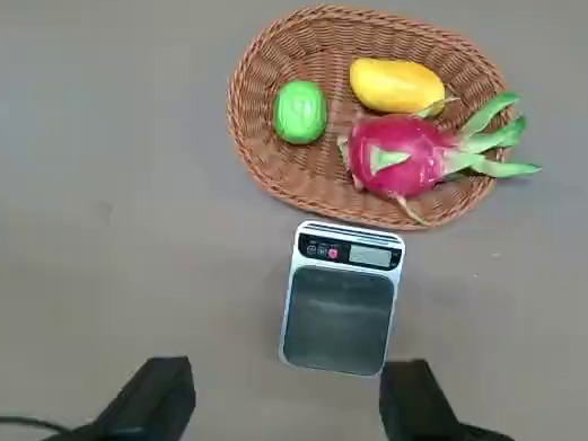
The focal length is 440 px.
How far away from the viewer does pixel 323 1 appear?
1.907 feet

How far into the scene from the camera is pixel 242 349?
629 mm

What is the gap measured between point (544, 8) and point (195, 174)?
0.515 meters

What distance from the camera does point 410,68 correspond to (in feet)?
1.694

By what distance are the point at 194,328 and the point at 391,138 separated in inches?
15.11

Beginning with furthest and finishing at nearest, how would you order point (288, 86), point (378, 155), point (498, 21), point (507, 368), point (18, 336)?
point (18, 336) > point (507, 368) > point (498, 21) > point (288, 86) > point (378, 155)

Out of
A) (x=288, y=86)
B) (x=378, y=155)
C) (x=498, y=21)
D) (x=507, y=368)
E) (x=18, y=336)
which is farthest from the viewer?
(x=18, y=336)

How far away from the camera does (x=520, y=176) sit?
1.892ft

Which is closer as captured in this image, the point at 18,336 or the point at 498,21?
the point at 498,21

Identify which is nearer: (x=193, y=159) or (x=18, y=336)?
(x=193, y=159)

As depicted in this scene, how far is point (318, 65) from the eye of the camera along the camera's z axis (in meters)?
0.575

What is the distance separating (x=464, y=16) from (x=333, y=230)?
0.332 metres

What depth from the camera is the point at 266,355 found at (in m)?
0.627

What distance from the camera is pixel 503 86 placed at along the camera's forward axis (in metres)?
0.502

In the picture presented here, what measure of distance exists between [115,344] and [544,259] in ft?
2.044

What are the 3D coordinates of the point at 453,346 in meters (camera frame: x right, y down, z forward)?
(0.227, 0.180, 0.603)

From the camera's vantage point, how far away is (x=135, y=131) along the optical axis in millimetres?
617

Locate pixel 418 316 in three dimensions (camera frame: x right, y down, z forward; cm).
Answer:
(17.6, 13.6, 60.4)

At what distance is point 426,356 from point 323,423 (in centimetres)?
17.9

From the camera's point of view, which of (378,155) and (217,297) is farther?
(217,297)

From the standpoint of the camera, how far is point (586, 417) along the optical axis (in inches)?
23.49

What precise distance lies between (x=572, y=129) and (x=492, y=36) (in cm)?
16.5

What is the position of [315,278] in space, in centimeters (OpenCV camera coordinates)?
(2.9, 7.8, 58.5)
